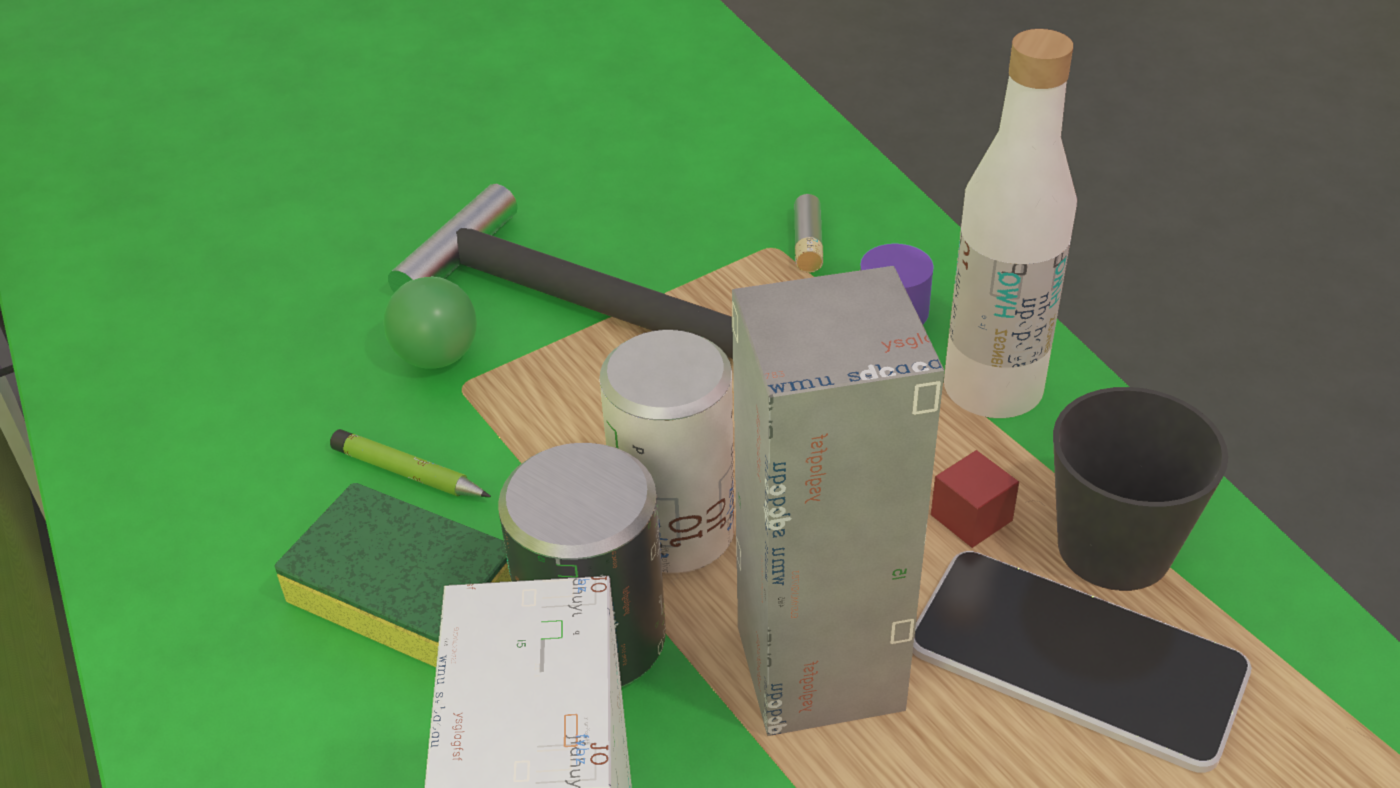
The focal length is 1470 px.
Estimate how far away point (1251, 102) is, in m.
2.36
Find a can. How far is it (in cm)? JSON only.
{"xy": [677, 437], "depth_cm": 72.0}
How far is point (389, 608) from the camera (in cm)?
74.4
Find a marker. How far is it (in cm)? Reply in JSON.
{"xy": [404, 464], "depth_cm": 84.4}
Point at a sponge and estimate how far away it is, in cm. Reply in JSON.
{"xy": [387, 568], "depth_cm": 76.3}
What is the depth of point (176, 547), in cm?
81.8
